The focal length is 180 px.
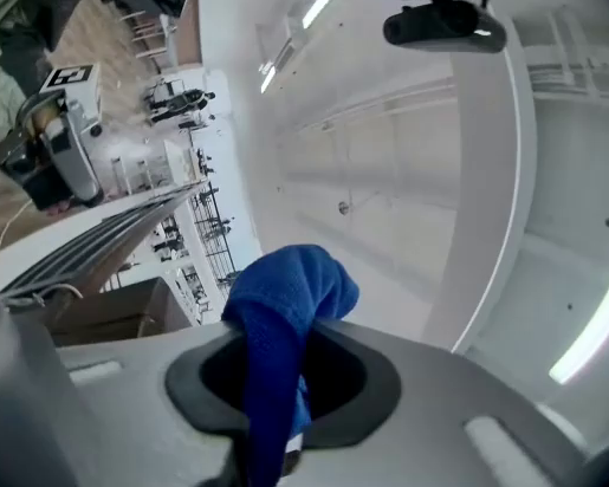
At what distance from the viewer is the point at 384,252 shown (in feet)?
9.678

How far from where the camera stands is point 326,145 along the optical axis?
3.260m

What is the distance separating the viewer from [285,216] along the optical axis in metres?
5.387

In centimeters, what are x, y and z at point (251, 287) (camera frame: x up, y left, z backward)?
(-2.3, 2.7, -8.8)

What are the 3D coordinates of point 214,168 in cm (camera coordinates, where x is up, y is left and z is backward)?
(244.0, 293.8, -508.9)

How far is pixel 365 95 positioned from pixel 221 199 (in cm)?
500.1

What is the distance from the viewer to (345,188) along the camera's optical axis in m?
3.250

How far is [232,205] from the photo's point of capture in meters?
5.583

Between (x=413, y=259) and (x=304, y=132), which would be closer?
(x=413, y=259)

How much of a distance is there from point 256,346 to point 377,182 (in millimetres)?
3000

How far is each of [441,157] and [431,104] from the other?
63.8cm

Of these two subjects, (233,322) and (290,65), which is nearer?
(233,322)

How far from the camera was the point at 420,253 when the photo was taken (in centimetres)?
239.3

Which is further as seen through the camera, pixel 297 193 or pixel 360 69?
pixel 297 193

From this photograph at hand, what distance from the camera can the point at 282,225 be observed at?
5517 mm

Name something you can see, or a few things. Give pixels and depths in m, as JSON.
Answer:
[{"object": "cloth", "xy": [280, 338], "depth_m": 0.080}]

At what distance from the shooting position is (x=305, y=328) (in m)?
0.086

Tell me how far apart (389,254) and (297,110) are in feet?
12.301
